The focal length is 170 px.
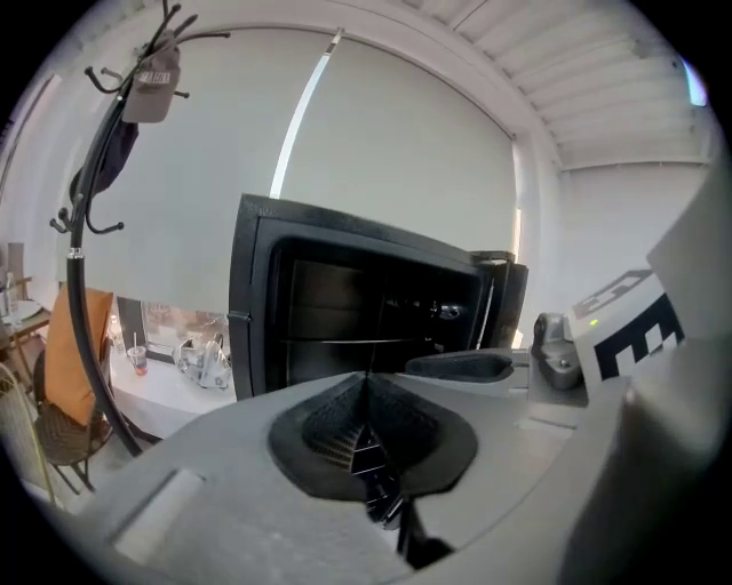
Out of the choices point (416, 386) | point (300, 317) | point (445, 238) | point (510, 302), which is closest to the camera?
point (416, 386)

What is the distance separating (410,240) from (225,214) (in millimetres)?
736

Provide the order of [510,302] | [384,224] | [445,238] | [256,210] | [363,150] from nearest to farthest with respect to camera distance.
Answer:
[256,210]
[384,224]
[510,302]
[363,150]
[445,238]

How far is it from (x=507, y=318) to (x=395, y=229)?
23.9 centimetres

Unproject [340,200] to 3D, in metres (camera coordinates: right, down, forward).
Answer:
(-0.108, -0.387, 0.689)

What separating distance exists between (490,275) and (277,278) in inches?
13.13

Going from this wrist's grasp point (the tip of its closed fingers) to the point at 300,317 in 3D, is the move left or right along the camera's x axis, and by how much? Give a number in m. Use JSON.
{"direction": "left", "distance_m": 0.191}

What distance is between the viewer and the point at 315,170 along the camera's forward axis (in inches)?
24.77

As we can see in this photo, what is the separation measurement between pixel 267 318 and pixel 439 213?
99.1cm

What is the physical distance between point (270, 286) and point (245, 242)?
1.92 inches

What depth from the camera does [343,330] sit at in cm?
52.4

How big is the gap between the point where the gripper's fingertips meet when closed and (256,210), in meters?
0.165

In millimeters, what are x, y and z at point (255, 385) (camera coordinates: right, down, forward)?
(-119, 104, 155)

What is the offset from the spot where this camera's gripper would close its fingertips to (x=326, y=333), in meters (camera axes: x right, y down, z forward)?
(-0.125, 0.076, 0.395)

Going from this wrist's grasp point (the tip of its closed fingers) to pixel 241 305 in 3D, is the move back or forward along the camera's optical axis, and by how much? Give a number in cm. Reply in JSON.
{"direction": "forward", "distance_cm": 3.0}

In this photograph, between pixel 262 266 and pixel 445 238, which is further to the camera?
pixel 445 238

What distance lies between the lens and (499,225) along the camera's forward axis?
1.088 m

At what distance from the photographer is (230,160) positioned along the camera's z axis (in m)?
0.498

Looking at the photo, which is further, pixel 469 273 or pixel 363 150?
pixel 363 150

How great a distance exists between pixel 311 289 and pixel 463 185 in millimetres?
1107

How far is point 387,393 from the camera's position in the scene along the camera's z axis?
84 mm

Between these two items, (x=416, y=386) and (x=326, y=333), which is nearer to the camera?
(x=416, y=386)

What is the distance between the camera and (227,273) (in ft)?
1.908

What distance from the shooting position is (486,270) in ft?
0.874

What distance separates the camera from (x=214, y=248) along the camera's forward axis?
1.795 feet

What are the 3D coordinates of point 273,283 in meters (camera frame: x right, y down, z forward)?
(-0.099, -0.007, 0.174)

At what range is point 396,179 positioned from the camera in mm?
755
